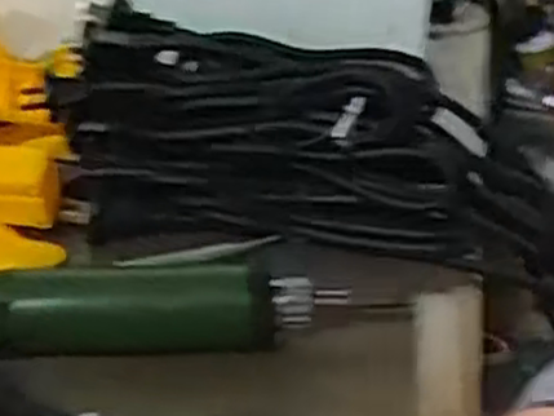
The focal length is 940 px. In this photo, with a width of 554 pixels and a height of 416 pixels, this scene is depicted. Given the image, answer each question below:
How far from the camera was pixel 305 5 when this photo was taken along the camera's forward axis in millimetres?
683

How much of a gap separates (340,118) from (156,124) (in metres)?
0.11

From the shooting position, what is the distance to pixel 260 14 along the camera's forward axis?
0.70 m

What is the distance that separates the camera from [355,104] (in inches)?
19.97

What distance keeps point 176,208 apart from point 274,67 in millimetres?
103

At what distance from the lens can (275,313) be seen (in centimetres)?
44.6

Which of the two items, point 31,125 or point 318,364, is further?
point 31,125

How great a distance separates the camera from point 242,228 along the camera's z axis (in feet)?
1.75

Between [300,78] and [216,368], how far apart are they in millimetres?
193

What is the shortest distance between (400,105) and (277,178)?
0.290ft

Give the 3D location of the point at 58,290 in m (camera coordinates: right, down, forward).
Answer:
(-0.102, 0.038, 0.432)

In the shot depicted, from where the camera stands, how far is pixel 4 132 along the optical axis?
565 mm

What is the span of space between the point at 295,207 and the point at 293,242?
0.02m

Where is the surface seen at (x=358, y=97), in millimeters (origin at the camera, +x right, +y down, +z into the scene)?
(41, -57, 505)

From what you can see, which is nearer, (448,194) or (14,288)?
(14,288)

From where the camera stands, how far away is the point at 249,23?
0.72 m

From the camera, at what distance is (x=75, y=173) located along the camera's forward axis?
55.5cm

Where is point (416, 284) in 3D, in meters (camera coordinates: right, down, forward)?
(0.071, 0.040, 0.501)

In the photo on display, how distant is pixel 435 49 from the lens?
0.84 m

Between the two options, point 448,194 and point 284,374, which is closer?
point 284,374

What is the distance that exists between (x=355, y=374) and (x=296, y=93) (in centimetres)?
17.5
